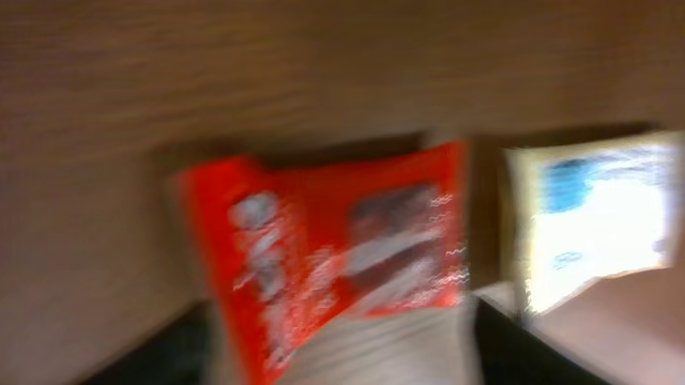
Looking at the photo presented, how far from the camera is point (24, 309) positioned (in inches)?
5.98

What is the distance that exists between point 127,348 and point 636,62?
452mm

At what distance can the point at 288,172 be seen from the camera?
181mm

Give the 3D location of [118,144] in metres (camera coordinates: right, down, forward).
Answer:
(-0.101, -0.022, 0.155)

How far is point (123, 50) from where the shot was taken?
0.148 metres

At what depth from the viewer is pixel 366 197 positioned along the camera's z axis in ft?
0.595

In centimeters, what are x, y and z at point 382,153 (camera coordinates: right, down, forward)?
(2.4, -2.5, 21.6)

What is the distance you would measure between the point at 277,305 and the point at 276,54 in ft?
0.411

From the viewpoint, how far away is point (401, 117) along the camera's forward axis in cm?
21.7

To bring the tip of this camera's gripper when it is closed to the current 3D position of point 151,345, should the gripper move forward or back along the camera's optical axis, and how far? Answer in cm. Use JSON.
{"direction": "back", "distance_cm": 2.9}

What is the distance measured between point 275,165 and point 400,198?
69 millimetres

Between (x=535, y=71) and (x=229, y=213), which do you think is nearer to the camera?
(x=229, y=213)

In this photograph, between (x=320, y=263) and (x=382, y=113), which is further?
(x=382, y=113)

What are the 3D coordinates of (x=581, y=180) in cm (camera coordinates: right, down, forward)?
(18.3, -1.0, 26.5)

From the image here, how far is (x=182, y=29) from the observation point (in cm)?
15.6

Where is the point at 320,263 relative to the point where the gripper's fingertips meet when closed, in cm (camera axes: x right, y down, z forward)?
(-1.1, 0.2, 8.2)

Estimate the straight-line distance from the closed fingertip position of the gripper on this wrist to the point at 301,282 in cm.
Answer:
8.0

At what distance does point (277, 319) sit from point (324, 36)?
0.148 meters

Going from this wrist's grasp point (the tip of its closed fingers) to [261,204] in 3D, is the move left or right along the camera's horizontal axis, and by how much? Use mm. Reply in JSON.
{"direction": "left", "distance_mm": 35}

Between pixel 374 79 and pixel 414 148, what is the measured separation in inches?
2.05

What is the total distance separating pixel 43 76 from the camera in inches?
5.46

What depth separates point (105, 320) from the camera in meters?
0.167

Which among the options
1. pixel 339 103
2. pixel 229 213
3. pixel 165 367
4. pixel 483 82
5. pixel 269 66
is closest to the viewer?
pixel 165 367

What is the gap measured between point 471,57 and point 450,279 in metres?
0.147

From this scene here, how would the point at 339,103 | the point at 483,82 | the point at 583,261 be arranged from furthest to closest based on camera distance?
the point at 583,261 > the point at 483,82 > the point at 339,103

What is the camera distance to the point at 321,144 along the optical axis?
0.197 m

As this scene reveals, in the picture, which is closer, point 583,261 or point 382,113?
point 382,113
